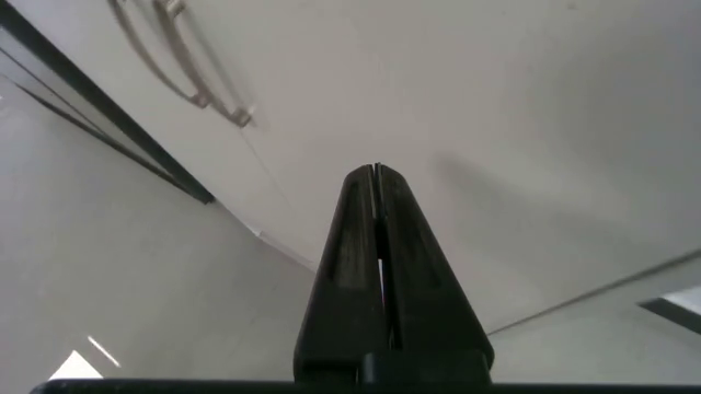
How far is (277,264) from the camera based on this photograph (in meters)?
0.893

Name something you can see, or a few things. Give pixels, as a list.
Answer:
- handle (192, 78)
